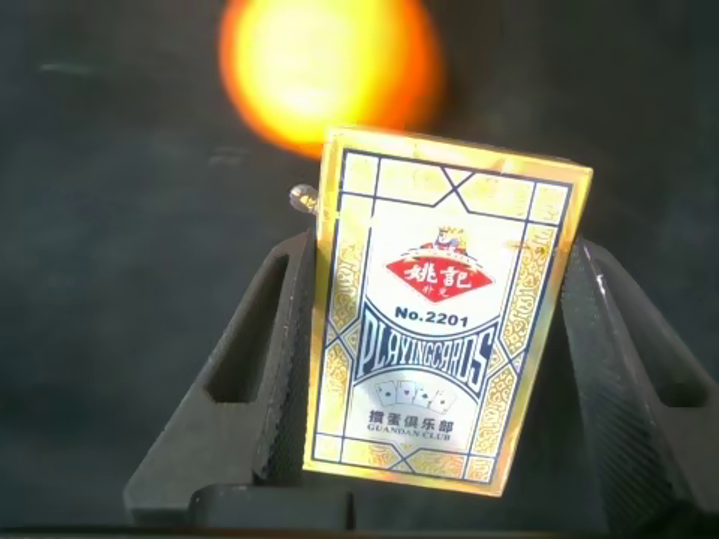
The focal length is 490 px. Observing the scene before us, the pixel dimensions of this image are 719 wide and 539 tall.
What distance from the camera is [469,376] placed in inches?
5.32

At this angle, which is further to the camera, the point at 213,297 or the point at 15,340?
the point at 15,340

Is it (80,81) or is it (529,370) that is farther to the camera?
(80,81)

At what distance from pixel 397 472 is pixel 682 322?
0.141 metres

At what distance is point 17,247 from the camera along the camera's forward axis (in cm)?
28.6

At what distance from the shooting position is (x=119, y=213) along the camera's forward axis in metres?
0.266

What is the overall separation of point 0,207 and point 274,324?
258mm

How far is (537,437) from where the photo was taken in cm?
21.9

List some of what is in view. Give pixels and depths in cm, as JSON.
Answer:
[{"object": "box", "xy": [442, 331], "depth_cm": 13.2}]

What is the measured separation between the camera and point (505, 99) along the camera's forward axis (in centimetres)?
20.6

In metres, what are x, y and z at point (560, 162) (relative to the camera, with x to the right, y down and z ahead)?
(0.050, -0.027, 0.117)

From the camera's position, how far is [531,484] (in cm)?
22.2

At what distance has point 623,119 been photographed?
0.635ft

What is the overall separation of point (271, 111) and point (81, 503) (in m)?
0.264

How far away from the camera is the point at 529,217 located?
0.121 m

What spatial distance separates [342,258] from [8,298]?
0.833 ft

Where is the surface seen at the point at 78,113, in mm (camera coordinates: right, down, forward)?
(-145, -81, 265)

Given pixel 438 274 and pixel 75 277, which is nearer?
pixel 438 274
